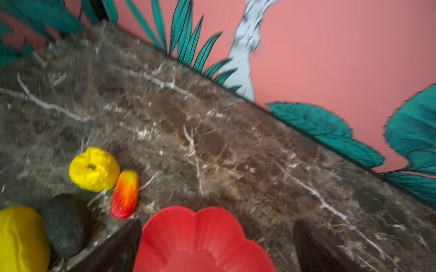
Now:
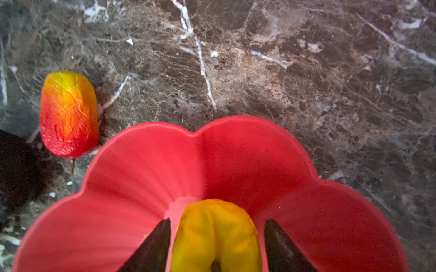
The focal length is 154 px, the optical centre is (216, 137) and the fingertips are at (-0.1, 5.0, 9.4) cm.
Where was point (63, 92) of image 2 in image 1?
[128, 182]
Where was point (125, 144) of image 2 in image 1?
[161, 217]
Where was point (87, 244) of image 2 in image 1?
out of view
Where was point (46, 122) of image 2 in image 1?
[116, 198]
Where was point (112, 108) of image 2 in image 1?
[145, 190]
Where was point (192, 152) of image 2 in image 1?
[192, 222]
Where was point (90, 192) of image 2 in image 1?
[142, 244]
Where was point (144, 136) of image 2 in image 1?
[171, 213]
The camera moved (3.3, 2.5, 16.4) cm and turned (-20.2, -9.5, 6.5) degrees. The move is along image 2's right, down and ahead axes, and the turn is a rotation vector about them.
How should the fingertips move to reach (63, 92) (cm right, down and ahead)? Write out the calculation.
Same point in image 1: (128, 182)
Lens distortion: small
Corrected for the turn = (128, 182) rotated by (20.2, 9.5, -6.5) degrees = (164, 132)
Disparity in x = 164 - 63 = 101 px
Pixels from centre = 164 - 216 = -52 px
Depth = (focal length × move right - pixels from centre × move ahead) / disparity = (154 × 3.3 - (-52) × 16.4) / 101 = (508.2 - (-852.8)) / 101 = 1361 / 101 = 13.5 cm
Right of the camera ≈ -13.5 cm
Down from the camera ≈ -3.7 cm
Offset = (right, down, depth) - fingertips = (-13.5, -3.7, 13.5) - (-0.1, 5.0, 9.4) = (-13.4, -8.7, 4.1) cm
If I closed now, would that point be between the fingertips? no
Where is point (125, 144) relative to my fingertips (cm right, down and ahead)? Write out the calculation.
Same point in image 1: (161, 217)
Lens distortion: small
Corrected for the turn = (161, 217) rotated by (20.2, 9.5, -6.5) degrees = (198, 158)
Disparity in x = 198 - 125 = 73 px
Pixels from centre = 198 - 216 = -18 px
Depth = (focal length × move right - pixels from centre × move ahead) / disparity = (154 × 3.3 - (-18) × 16.4) / 73 = (508.2 - (-295.2)) / 73 = 803.4 / 73 = 11.0 cm
Right of the camera = (x - centre x) × depth / focal length = (125 - 216) × 11.0 / 154 = -6.5 cm
Down from the camera = (y - centre y) × depth / focal length = (144 - 137) × 11.0 / 154 = 0.5 cm
Offset = (right, down, depth) - fingertips = (-6.5, 0.5, 11.0) - (-0.1, 5.0, 9.4) = (-6.4, -4.5, 1.6) cm
If I closed now, would that point be between the fingertips? no
